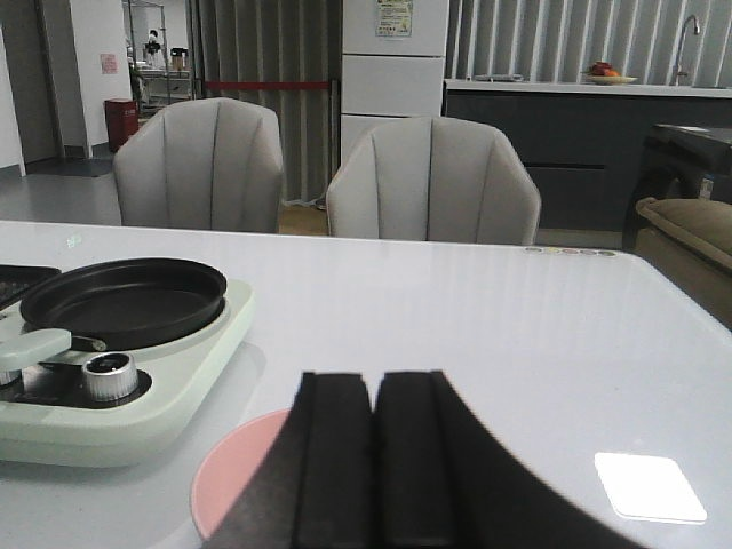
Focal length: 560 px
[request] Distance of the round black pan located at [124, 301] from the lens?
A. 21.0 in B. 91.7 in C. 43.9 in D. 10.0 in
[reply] A.
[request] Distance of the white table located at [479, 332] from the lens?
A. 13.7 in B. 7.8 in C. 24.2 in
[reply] C.
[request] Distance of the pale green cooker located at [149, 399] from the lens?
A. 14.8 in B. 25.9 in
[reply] A.
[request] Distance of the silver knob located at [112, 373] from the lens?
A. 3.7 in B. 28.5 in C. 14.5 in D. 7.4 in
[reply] C.
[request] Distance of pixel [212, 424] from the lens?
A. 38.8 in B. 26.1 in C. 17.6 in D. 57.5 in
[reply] C.
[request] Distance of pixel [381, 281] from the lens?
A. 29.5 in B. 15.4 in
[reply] A.
